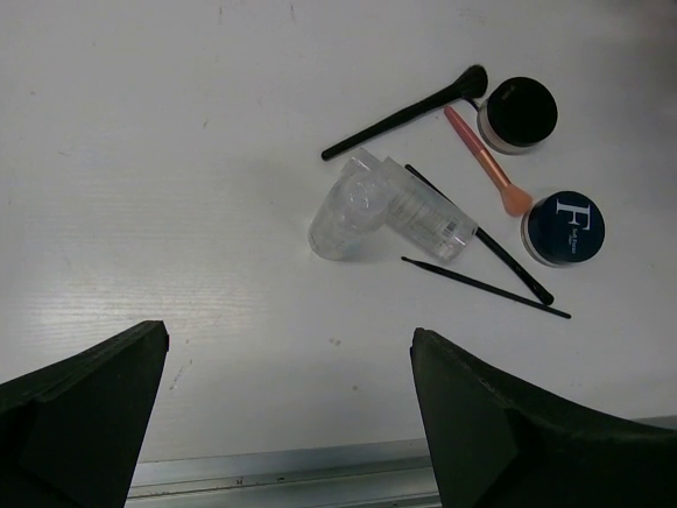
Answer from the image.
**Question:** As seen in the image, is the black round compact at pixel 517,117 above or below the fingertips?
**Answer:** above

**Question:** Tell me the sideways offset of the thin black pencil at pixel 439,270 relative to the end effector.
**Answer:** 12.0 centimeters right

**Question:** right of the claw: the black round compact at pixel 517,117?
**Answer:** yes

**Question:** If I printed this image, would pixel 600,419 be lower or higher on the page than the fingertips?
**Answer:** lower

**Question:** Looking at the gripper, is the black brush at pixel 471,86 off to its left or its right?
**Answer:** right

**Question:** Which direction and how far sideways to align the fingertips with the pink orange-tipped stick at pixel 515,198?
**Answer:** 19.2 centimeters right

